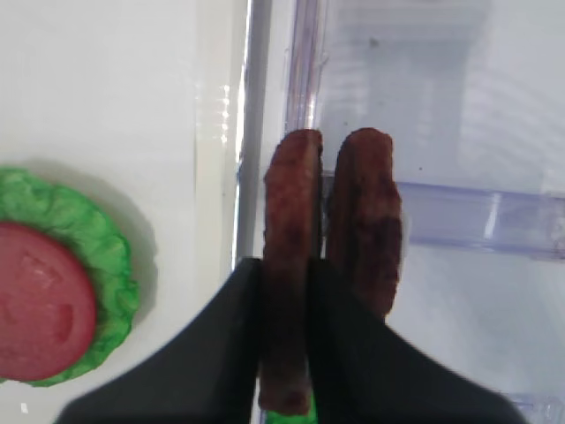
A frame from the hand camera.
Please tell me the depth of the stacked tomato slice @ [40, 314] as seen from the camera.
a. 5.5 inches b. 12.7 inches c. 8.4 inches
c. 8.4 inches
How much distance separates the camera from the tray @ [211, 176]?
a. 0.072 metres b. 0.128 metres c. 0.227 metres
c. 0.227 metres
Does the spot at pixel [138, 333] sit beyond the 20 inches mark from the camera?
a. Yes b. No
b. No
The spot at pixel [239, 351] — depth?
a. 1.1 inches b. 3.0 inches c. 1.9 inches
b. 3.0 inches
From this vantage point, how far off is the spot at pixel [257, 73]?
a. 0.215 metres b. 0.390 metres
a. 0.215 metres
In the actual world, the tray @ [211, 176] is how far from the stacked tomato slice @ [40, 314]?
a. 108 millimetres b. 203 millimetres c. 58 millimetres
a. 108 millimetres
